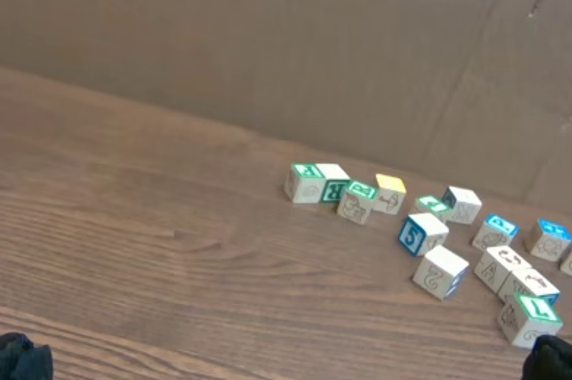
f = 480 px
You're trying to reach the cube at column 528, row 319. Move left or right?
right

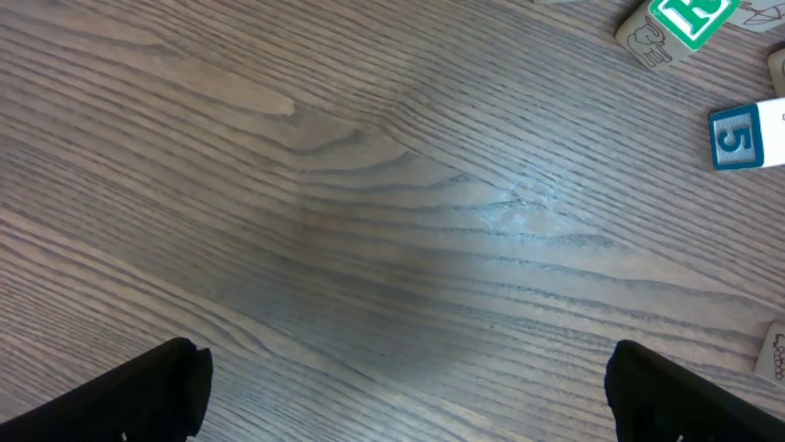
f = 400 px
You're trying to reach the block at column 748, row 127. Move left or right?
right

